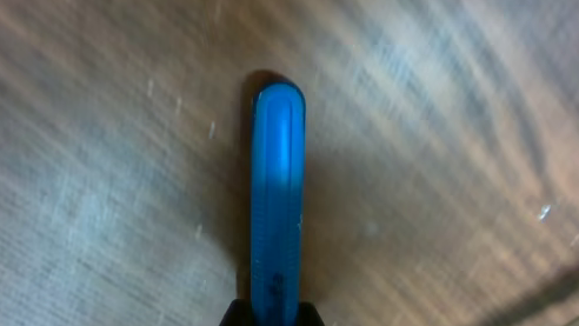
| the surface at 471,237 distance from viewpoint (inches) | 3.8 |
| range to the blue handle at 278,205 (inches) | 3.2 |
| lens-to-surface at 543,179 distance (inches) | 3.6 |
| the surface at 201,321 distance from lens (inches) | 4.0 |
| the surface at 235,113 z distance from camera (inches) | 3.2 |
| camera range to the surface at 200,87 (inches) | 3.1 |
